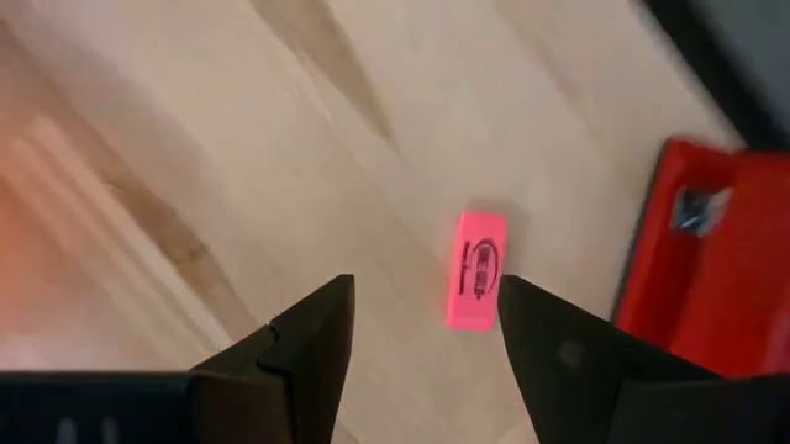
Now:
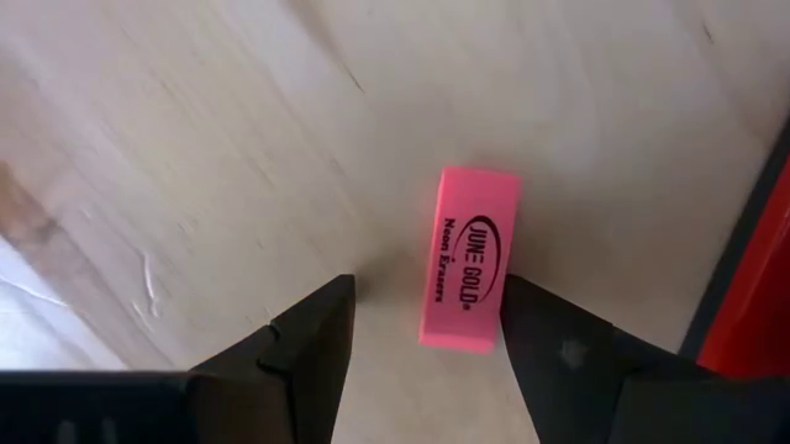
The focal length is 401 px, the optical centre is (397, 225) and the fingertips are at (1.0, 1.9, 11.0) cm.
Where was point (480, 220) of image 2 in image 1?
[485, 241]
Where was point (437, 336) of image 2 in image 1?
[459, 318]
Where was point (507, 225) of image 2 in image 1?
[502, 245]
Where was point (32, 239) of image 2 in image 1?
[185, 258]
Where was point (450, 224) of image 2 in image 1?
[468, 245]
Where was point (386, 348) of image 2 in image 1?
[424, 328]
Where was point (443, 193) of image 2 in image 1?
[463, 225]
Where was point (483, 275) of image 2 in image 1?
[487, 276]
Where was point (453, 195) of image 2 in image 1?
[469, 227]
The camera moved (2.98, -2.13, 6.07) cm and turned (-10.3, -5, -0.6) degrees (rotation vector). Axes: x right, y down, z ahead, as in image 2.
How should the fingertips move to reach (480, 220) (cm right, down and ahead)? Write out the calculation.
Same point in image 1: (485, 241)
Lens distortion: small
Corrected for the turn = (485, 241) rotated by (10.3, 5, 0.6) degrees = (524, 169)
Shift in y = 169 - 220 = -51 px
Pixels from centre = 169 - 225 = -56 px
Depth = (focal length * move down - pixels from centre * move ahead) / shift = (401 * (-2.13) - (-56) * 6.07) / (-51) = (-854.13 - (-339.92)) / (-51) = -514.21 / (-51) = 10.1 cm
Right of the camera = (x - centre x) * depth / focal length = (480 - 397) * 10.1 / 401 = 2.1 cm
Down from the camera = (y - centre y) * depth / focal length = (220 - 225) * 10.1 / 401 = -0.1 cm
From the fingertips = (right, down, depth) - fingertips = (2.1, -0.1, 10.1) - (1.0, 1.9, 11.0) = (1.1, -2.0, -0.9) cm
If I closed now, would that point be between the fingertips? no
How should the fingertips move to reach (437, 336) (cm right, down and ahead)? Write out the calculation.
Same point in image 1: (459, 318)
Lens distortion: small
Corrected for the turn = (459, 318) rotated by (10.3, 5, 0.6) degrees = (493, 246)
Shift in y = 246 - 336 = -90 px
Pixels from centre = 246 - 225 = 21 px
Depth = (focal length * move down - pixels from centre * move ahead) / shift = (401 * (-2.13) - 21 * 6.07) / (-90) = (-854.13 - 127.47) / (-90) = -981.6 / (-90) = 10.9 cm
Right of the camera = (x - centre x) * depth / focal length = (437 - 397) * 10.9 / 401 = 1.1 cm
Down from the camera = (y - centre y) * depth / focal length = (336 - 225) * 10.9 / 401 = 3.0 cm
From the fingertips = (right, down, depth) - fingertips = (1.1, 3.0, 10.9) - (1.0, 1.9, 11.0) = (0.1, 1.1, -0.1) cm
If I closed now, would that point be between the fingertips? maybe
